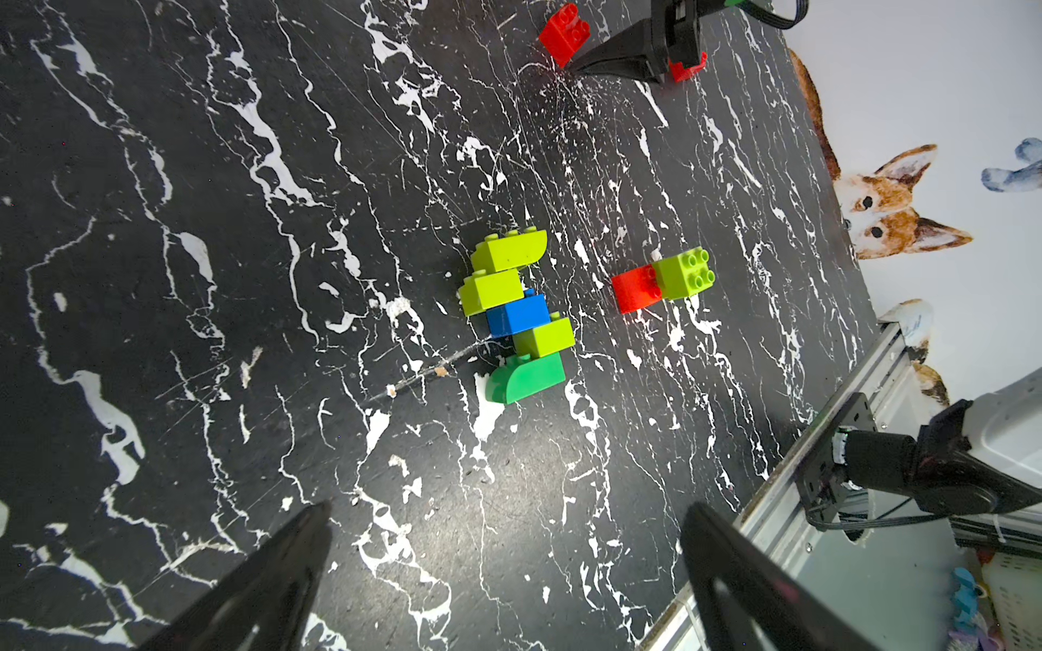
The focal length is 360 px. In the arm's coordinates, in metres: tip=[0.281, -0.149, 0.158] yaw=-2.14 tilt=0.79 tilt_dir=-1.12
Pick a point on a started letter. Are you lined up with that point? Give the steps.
Started letter: pixel (515, 316)
Where the gripper would land if lowered vertically: (398, 447)
Gap right in the image ≈ 0.062 m
Gap up in the image ≈ 0.075 m
Image right, in the arm's axes = (cos(yaw), sin(yaw)) = (cos(-2.14), sin(-2.14)) = (-0.539, -0.842)
Image up, in the arm's axes = (-sin(yaw), cos(yaw)) = (0.842, -0.539)
Move = gap right * image right + gap up * image up = 0.062 * (-0.539, -0.842) + 0.075 * (0.842, -0.539) = (0.030, -0.093) m
New position = tip + move = (0.281, -0.149) + (0.030, -0.093) = (0.311, -0.242) m
Distance to move = sqrt(0.030^2 + (-0.093)^2) = 0.098 m
Lined up (within 0.02 m)? 0.098 >= 0.02, so no
